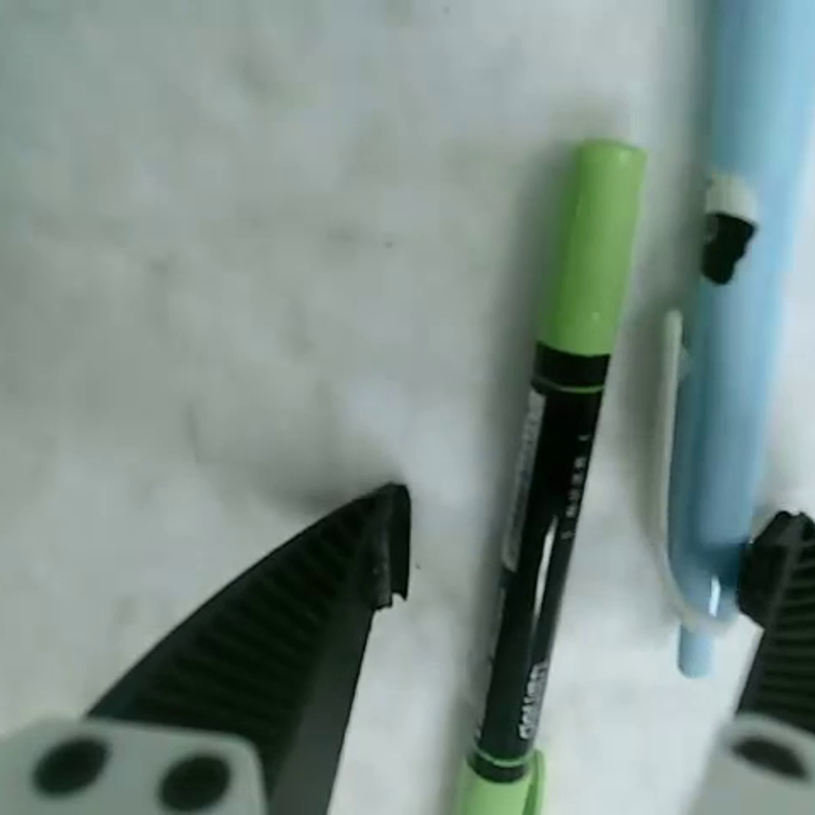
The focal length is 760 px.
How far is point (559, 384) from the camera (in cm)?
12.1
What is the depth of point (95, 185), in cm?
11.5
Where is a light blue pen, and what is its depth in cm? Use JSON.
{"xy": [766, 41], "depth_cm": 10.4}
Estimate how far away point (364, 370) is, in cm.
12.6
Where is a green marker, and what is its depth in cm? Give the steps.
Pixel: (578, 331)
Edges: (516, 475), (583, 486)
Apparent size = sqrt((583 - 516)^2 + (486 - 475)^2) = 68 px
Actual size: about 1.1 cm
Distance = focal length * actual size / apparent size = 760 * 1.1 / 68 = 12.3 cm
